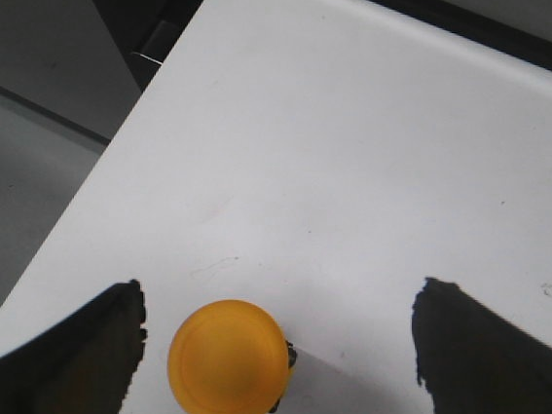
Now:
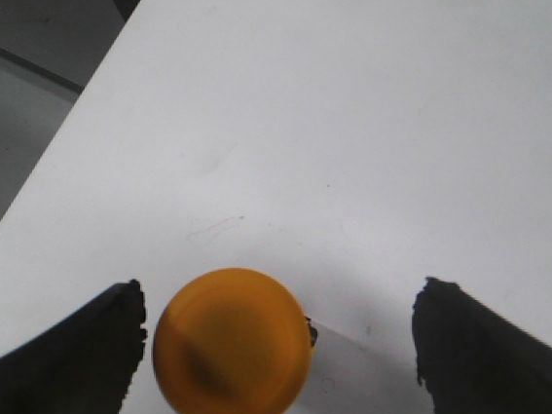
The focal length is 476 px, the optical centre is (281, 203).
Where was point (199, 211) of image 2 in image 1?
[200, 252]
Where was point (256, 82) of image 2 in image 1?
[250, 143]
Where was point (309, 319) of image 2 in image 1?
[291, 345]
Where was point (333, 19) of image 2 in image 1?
[315, 92]
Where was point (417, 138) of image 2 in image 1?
[384, 192]
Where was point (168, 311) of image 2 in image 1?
[180, 332]
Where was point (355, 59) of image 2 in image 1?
[333, 126]
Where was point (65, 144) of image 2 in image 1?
[88, 194]
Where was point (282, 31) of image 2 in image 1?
[273, 101]
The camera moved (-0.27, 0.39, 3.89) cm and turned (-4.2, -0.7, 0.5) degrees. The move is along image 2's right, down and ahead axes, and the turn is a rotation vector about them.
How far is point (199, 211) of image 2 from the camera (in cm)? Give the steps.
Match in image 1: (200, 252)
Lens distortion: small
Corrected for the turn = (200, 252) rotated by (4.2, 0.7, -0.5) degrees = (207, 218)
Parallax in x = 207 - 199 = 8 px, too small to triangulate
Depth by eye: about 20.2 cm
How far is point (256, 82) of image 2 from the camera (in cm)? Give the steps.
Match in image 1: (250, 143)
Lens distortion: small
Corrected for the turn = (250, 143) rotated by (4.2, 0.7, -0.5) degrees = (255, 107)
Parallax in y = 107 - 82 = 25 px
Pixels from centre = 107 - 203 = -96 px
Depth = (focal length * move down - pixels from centre * move ahead) / parallax = (476 * 0.39 - (-96) * 3.89) / 25 = (185.64 - (-373.44)) / 25 = 559.08 / 25 = 22.4 cm
